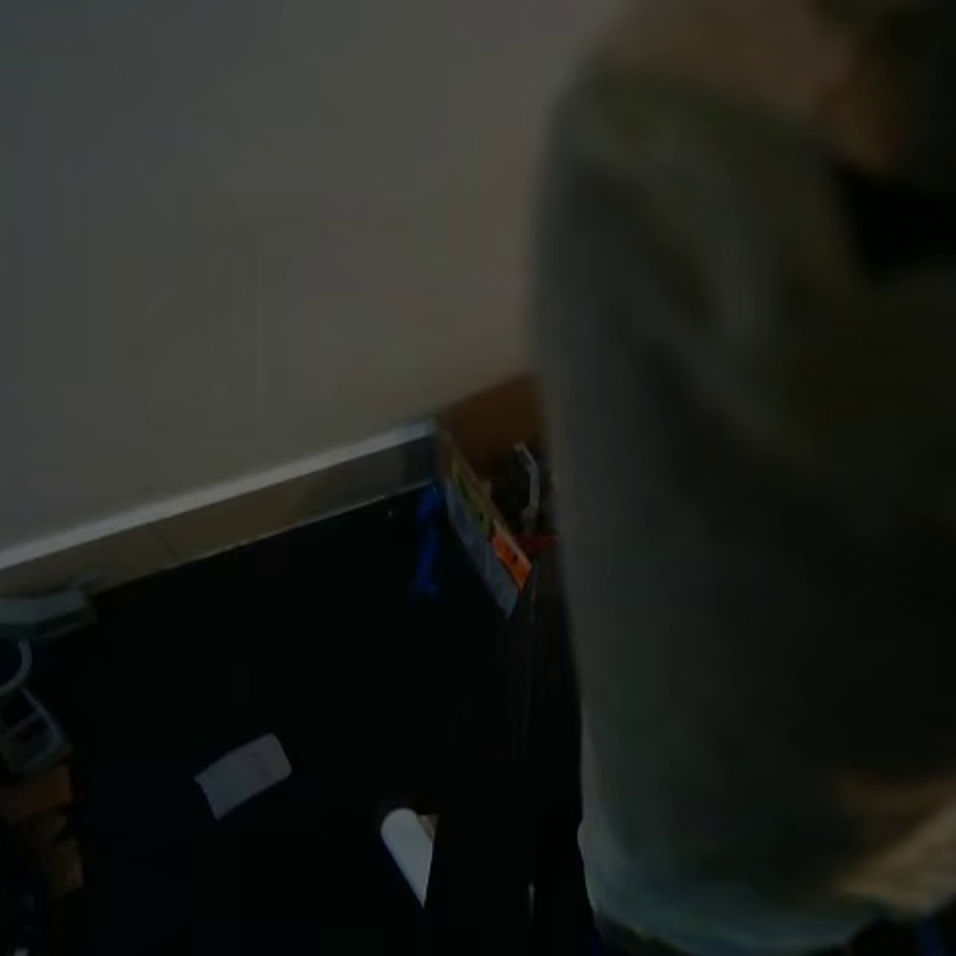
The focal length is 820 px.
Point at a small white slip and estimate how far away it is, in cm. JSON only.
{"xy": [243, 773], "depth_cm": 67.7}
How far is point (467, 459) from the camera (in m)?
0.772
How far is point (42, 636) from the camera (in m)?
0.705
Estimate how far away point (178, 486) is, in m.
0.707
